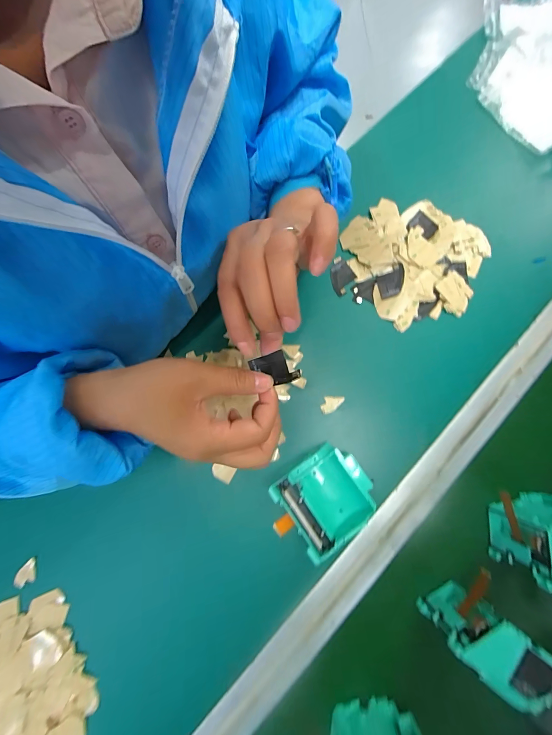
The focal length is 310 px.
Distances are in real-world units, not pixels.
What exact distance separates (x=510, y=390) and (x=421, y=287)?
0.471 ft

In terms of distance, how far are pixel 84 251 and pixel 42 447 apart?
0.123m

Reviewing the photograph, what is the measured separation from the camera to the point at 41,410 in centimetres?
18.4

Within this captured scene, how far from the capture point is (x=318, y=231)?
0.180 metres

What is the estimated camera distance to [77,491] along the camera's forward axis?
1.096ft

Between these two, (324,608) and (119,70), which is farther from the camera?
(324,608)

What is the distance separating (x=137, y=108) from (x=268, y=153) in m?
0.107

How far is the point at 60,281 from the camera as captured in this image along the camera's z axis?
0.187m

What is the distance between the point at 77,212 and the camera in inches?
6.07

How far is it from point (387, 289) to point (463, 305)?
8.6cm

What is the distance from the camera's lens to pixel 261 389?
23.0 cm

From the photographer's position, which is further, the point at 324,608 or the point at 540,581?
the point at 324,608

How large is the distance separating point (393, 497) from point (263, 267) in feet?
0.845

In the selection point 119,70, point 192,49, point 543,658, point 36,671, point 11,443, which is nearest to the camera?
point 192,49

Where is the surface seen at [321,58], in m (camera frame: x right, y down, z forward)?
(0.041, -0.280, 0.281)

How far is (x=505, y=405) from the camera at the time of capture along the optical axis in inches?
12.82

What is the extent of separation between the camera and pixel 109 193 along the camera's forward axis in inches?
7.04

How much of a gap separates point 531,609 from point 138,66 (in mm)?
519

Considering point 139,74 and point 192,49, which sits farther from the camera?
point 139,74

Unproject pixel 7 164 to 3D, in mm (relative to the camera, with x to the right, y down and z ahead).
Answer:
(-114, -86, 131)

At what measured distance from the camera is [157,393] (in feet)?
0.664

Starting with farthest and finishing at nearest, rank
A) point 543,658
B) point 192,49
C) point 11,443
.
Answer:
point 543,658 > point 11,443 > point 192,49

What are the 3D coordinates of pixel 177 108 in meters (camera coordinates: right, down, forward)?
(-0.050, -0.132, 0.157)
